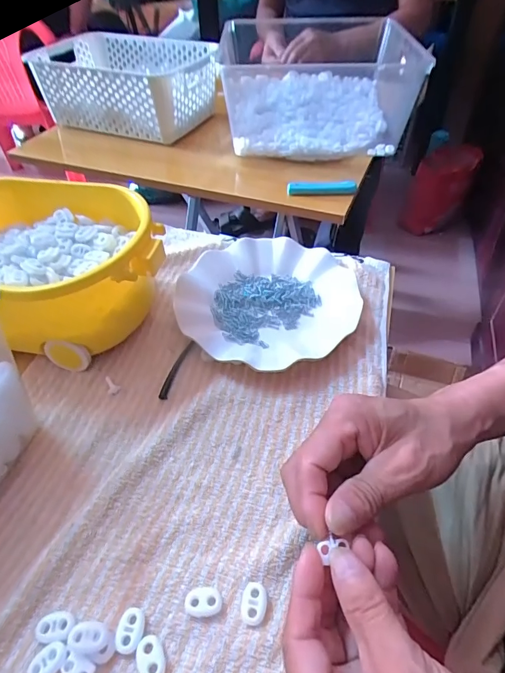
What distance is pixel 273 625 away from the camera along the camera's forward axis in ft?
0.824

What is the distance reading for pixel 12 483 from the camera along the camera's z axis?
0.315 m

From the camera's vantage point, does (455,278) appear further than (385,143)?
Yes

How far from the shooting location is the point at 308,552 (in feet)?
0.747

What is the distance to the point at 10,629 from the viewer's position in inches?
9.83

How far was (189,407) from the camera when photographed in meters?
0.352

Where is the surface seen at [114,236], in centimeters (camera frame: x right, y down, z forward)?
(-13.6, -9.9, 41.2)

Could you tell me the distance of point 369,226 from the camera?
4.555 ft

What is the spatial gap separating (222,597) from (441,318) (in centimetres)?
106.8

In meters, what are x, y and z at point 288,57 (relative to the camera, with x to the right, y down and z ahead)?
(0.086, -0.676, 1.011)

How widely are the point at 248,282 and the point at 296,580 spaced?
0.300 metres

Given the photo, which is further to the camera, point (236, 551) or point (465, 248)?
point (465, 248)

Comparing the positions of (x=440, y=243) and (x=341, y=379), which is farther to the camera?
(x=440, y=243)

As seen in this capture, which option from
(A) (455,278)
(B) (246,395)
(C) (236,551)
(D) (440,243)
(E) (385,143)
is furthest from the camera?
(D) (440,243)

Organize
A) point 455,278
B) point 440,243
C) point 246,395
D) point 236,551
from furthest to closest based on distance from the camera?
point 440,243 > point 455,278 > point 246,395 > point 236,551

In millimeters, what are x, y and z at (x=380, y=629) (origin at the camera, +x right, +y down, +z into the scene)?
(58, 134, 190)

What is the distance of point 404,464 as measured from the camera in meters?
0.239

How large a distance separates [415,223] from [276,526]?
136.8 centimetres

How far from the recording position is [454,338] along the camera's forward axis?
3.625 ft

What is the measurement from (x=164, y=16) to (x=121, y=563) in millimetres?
2112

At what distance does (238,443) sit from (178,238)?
0.297 meters

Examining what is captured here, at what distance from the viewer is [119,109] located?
27.72 inches

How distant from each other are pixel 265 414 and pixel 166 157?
1.708 feet
